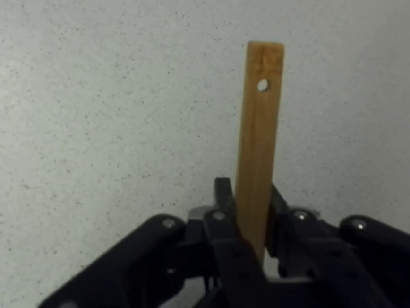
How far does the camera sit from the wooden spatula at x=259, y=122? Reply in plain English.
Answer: Around 0.133 meters.
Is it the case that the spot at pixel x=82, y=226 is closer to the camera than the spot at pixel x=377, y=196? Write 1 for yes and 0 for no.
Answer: 1
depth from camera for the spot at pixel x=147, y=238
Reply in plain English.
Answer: I'd say 0.111 meters.
